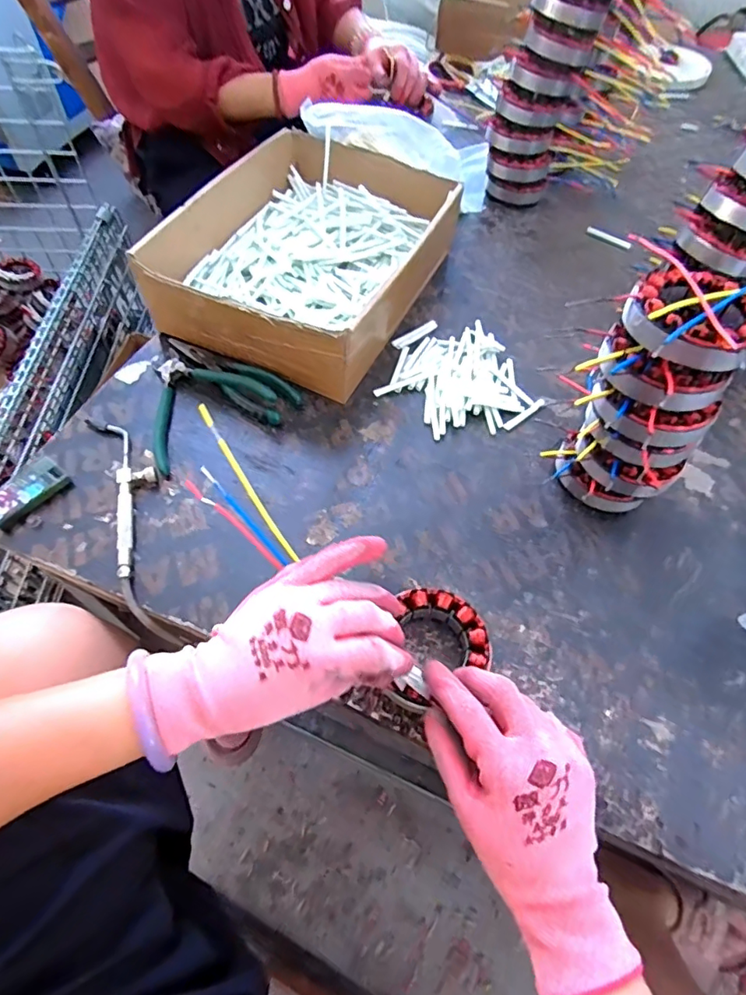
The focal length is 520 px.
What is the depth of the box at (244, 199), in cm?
58.8
